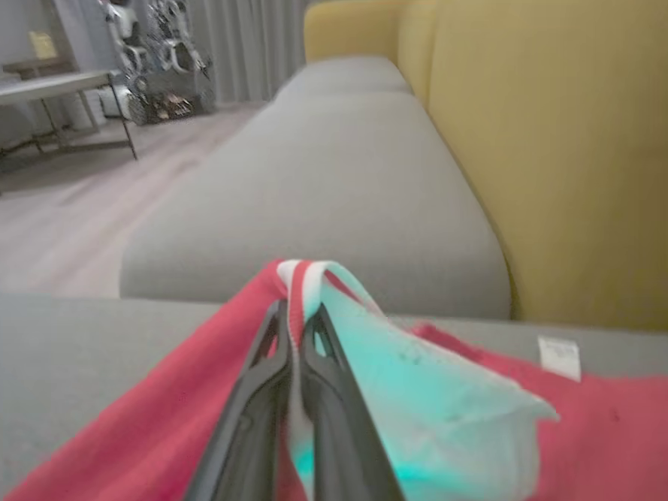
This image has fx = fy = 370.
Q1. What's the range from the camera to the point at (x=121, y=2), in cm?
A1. Around 286.8cm.

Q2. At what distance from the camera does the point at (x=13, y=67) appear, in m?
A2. Around 2.161m.

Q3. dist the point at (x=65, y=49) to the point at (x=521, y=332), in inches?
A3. Around 138.3in.

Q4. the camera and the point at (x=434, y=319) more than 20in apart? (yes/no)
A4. No.

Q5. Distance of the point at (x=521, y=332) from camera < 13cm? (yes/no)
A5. No.

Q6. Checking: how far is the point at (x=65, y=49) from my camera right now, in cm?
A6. Around 261.8cm.

